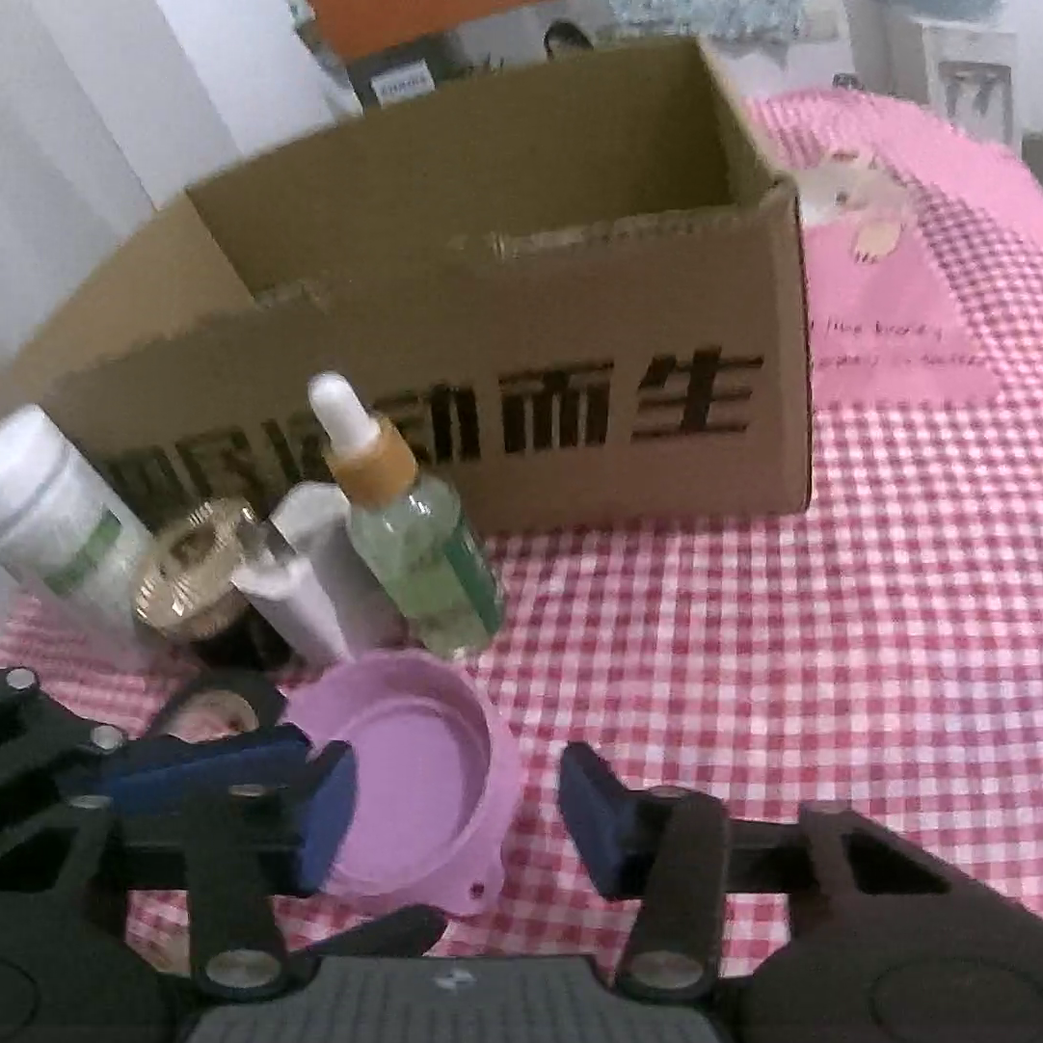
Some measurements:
[request] If a robot mixed up left and right and fetched what it thought was the right one of the white bottle at (35, 502) and the green bottle at (409, 528) in this image, which would it bring, the green bottle at (409, 528) or the white bottle at (35, 502)?
[reply] The white bottle
[request] If a cloth were dragged sideways across the view toward the right, which would be the final one it met, the green bottle at (409, 528) or the white bottle at (35, 502)?
[reply] The green bottle
